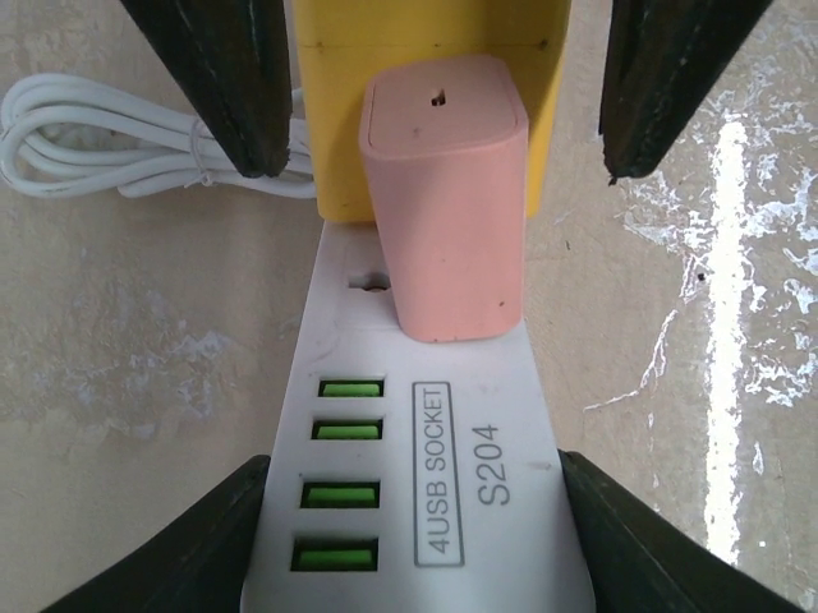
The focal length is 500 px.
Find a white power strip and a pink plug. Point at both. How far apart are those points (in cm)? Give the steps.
White power strip: at (505, 420), depth ≈ 8.9 cm
Pink plug: at (447, 192), depth ≈ 7.9 cm
Gap in the image plane ≈ 4.0 cm
Depth gap = 8.9 - 7.9 = 1.0 cm
Distance = √(gap in the image plane² + depth gap²) = √(4.0² + 1.0²) = 4.1 cm
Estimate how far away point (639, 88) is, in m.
0.069
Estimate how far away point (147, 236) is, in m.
0.254
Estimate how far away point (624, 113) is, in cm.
7.4
